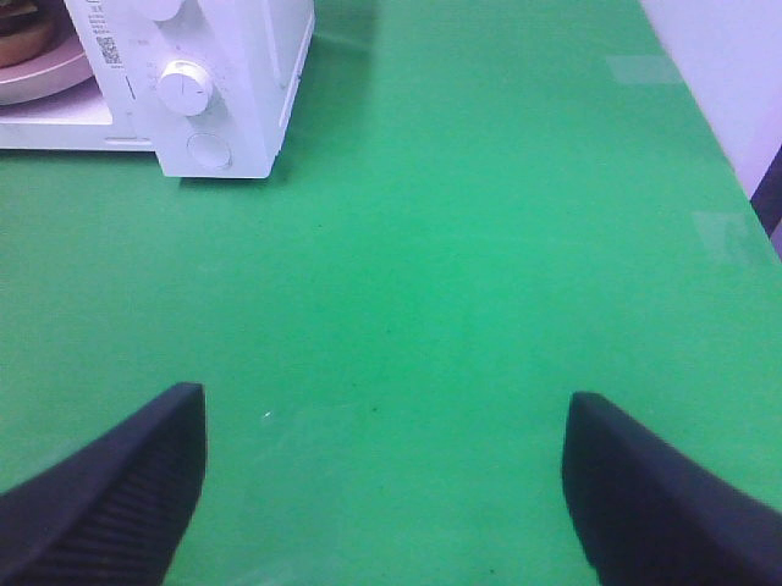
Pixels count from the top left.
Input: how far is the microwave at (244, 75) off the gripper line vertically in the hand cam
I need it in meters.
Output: Target offset 0.046 metres up.
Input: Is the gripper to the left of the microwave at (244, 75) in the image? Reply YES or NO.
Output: NO
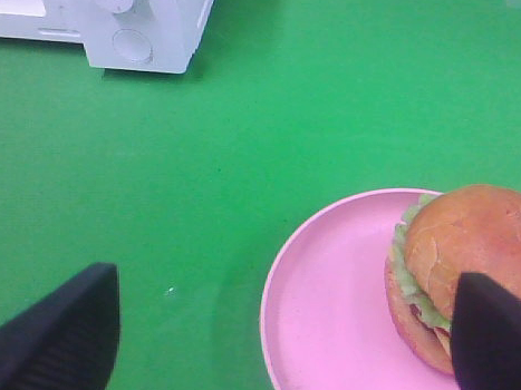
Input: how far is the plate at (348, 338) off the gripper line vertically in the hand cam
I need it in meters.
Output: Target offset 0.170 metres down.
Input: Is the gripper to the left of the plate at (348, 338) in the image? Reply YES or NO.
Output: YES
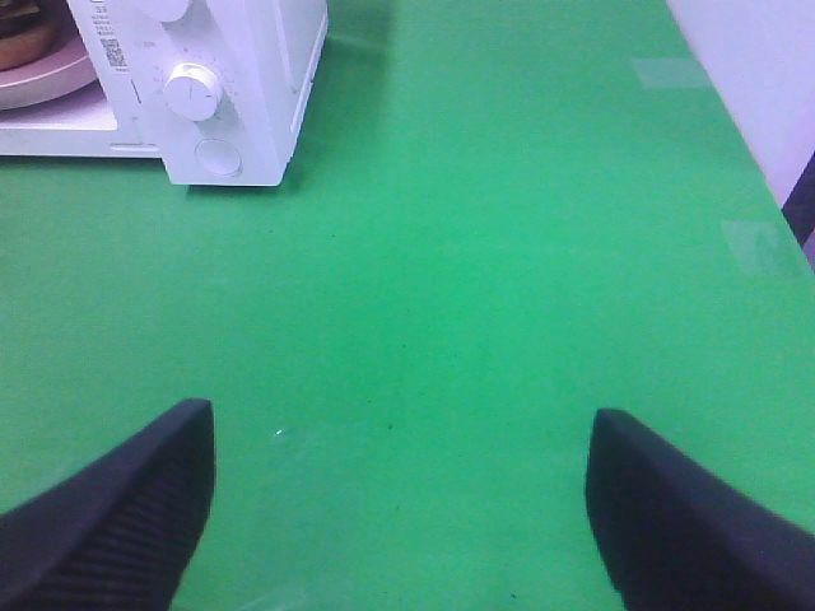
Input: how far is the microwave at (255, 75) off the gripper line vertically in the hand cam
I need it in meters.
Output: Target offset 0.048 metres up.
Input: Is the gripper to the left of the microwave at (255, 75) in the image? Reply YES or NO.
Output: NO
